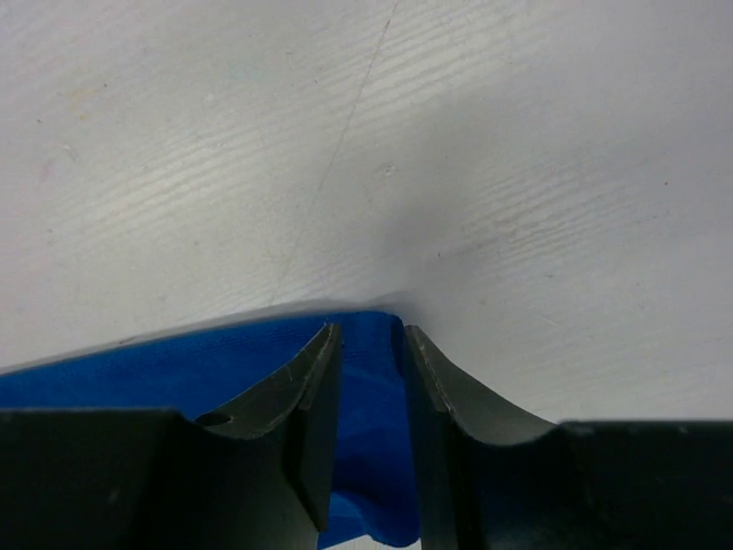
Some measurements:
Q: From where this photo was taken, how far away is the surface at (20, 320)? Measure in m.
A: I'd say 0.220 metres.
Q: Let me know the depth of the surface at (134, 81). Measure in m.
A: Its depth is about 0.172 metres.
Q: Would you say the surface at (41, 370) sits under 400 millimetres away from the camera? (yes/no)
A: Yes.
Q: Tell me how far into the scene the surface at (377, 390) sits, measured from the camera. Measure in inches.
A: I'd estimate 7.9 inches.
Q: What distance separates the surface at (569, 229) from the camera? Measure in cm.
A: Maybe 17.1 centimetres.
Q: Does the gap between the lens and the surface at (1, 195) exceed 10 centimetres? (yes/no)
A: Yes.
